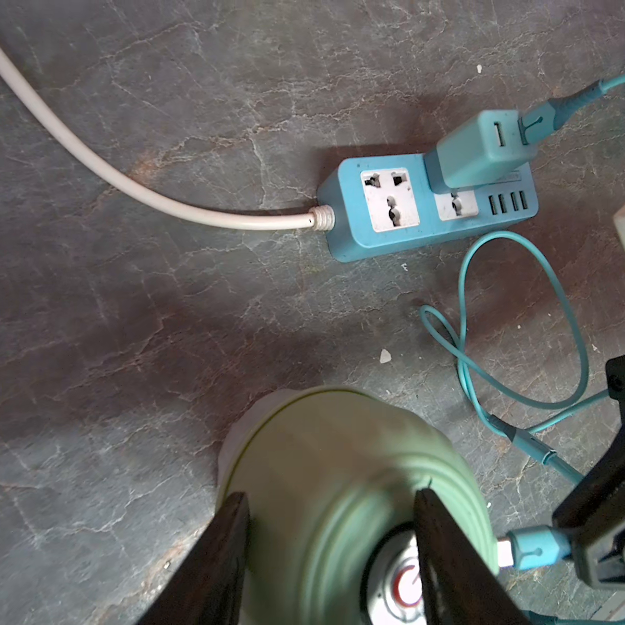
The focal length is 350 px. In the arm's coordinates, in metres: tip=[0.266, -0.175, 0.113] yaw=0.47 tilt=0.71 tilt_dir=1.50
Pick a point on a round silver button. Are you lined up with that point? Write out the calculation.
Round silver button: at (398, 586)
Spot straight below the gripper: (332, 508)
Gap right in the image: about 0.014 m
Gap up in the image: about -0.016 m
Image right, in the arm's axes = (cos(yaw), sin(yaw)) = (cos(0.47), sin(0.47)) = (0.892, 0.453)
Image up, in the arm's axes = (-sin(yaw), cos(yaw)) = (-0.453, 0.892)
Move = gap right * image right + gap up * image up = 0.014 * (0.892, 0.453) + (-0.016) * (-0.453, 0.892) = (0.020, -0.008) m
Goal = tip + move = (0.266, -0.175) + (0.020, -0.008) = (0.286, -0.183) m
Length of the move = sqrt(0.020^2 + (-0.008)^2) = 0.022 m
Lined up (within 0.02 m)? 0.022 >= 0.02, so no
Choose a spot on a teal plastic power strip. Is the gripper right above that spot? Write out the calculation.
Teal plastic power strip: at (404, 216)
Spot straight below the gripper: (332, 508)
Gap right in the image: about 0.079 m
Gap up in the image: about 0.116 m
Image right, in the arm's axes = (cos(yaw), sin(yaw)) = (cos(0.47), sin(0.47)) = (0.892, 0.453)
Image up, in the arm's axes = (-sin(yaw), cos(yaw)) = (-0.453, 0.892)
Move = gap right * image right + gap up * image up = 0.079 * (0.892, 0.453) + 0.116 * (-0.453, 0.892) = (0.018, 0.139) m
Goal = tip + move = (0.266, -0.175) + (0.018, 0.139) = (0.284, -0.036) m
Length of the move = sqrt(0.018^2 + 0.139^2) = 0.140 m
Lined up (within 0.02 m)? 0.140 >= 0.02, so no
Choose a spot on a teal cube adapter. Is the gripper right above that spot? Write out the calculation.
Teal cube adapter: at (480, 149)
Spot straight below the gripper: (332, 508)
Gap right in the image: about 0.098 m
Gap up in the image: about 0.138 m
Image right, in the arm's axes = (cos(yaw), sin(yaw)) = (cos(0.47), sin(0.47)) = (0.892, 0.453)
Image up, in the arm's axes = (-sin(yaw), cos(yaw)) = (-0.453, 0.892)
Move = gap right * image right + gap up * image up = 0.098 * (0.892, 0.453) + 0.138 * (-0.453, 0.892) = (0.025, 0.167) m
Goal = tip + move = (0.266, -0.175) + (0.025, 0.167) = (0.291, -0.008) m
Length of the move = sqrt(0.025^2 + 0.167^2) = 0.169 m
Lined up (within 0.02 m)? 0.169 >= 0.02, so no
